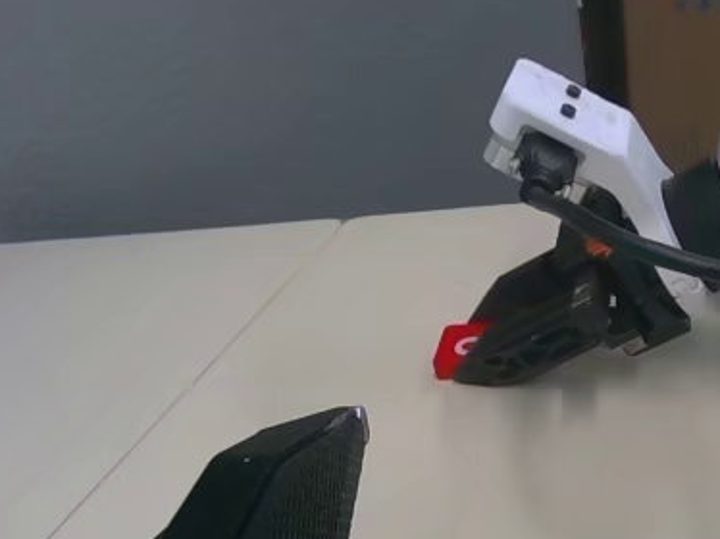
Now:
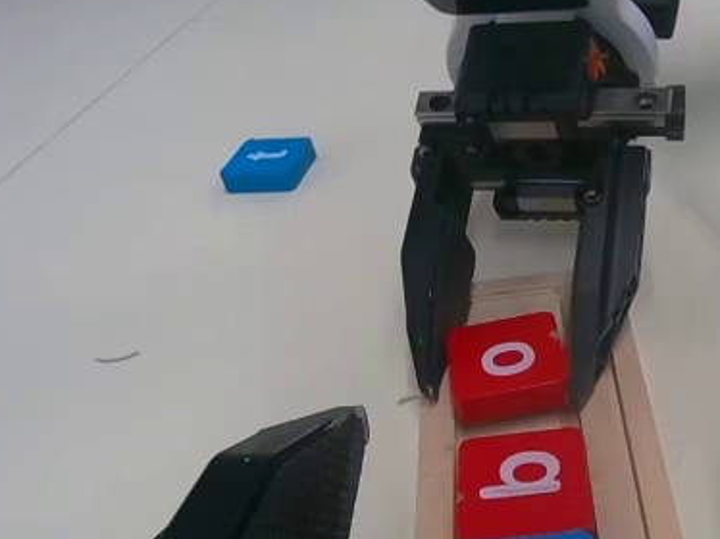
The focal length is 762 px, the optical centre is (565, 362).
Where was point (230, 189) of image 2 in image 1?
out of view
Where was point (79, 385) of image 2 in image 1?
out of view
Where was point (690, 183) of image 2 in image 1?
out of view
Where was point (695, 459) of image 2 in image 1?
out of view
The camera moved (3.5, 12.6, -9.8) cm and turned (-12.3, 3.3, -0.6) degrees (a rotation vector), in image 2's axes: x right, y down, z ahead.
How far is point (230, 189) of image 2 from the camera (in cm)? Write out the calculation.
Match in image 1: out of view, so can't triangulate
Depth: about 34.6 cm
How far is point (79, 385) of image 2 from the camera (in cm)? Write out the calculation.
Match in image 1: out of view, so can't triangulate
Depth: about 26.3 cm
